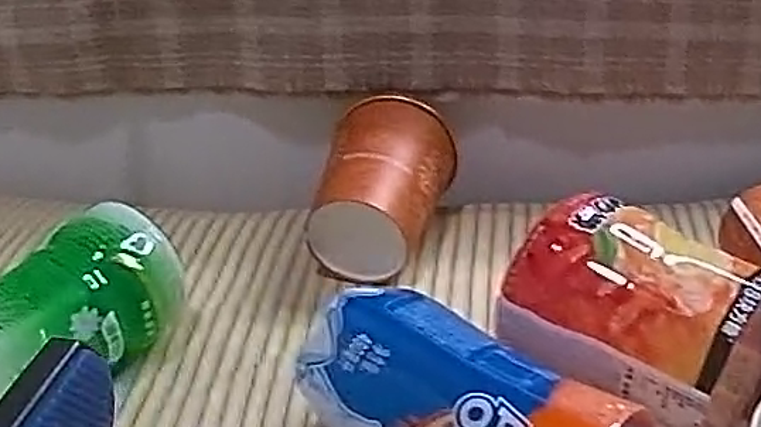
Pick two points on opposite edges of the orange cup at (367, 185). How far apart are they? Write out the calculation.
Real size ~ 5.7 cm
Opposite edges: (324, 172), (435, 207)
Size in the image = sqrt((435 - 324)**2 + (207 - 172)**2) = 116 px
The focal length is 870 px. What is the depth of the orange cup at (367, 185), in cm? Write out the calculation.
Depth = focal length * real size / size in the image = 870 * 5.7 / 116 = 42.8 cm
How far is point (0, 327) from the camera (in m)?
0.293
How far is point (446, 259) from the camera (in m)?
0.448
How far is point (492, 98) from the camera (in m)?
0.493
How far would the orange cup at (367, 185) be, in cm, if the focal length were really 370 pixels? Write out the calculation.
Depth = focal length * real size / size in the image = 370 * 5.7 / 116 = 18.2 cm
